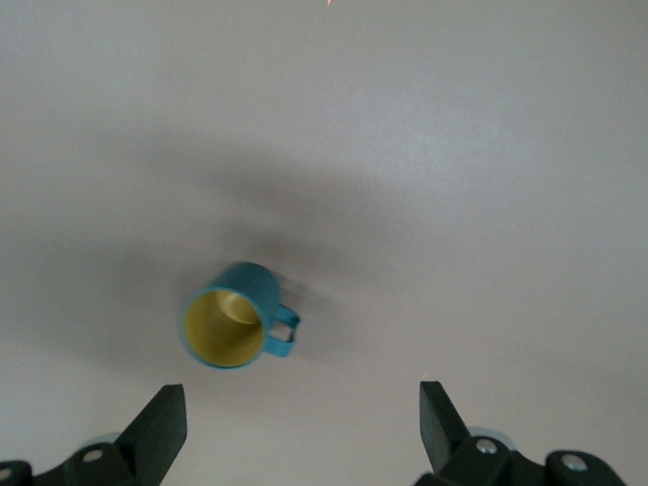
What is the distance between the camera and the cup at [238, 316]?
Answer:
45.7 centimeters
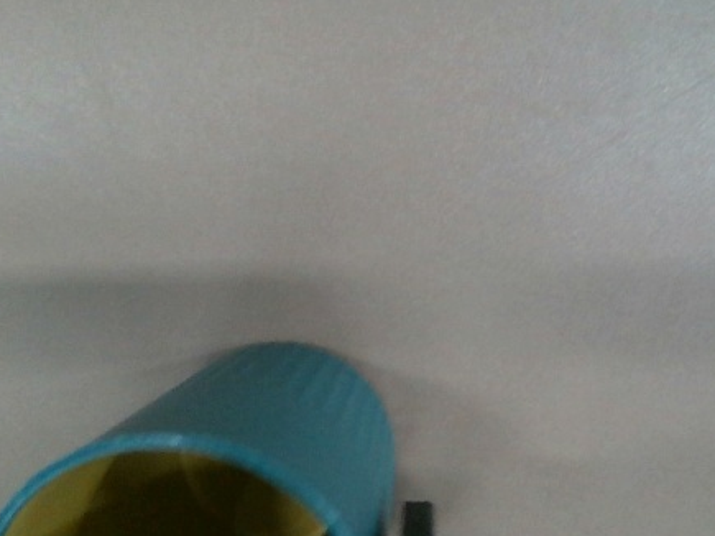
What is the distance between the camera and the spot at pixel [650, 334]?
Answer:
19.7 centimeters
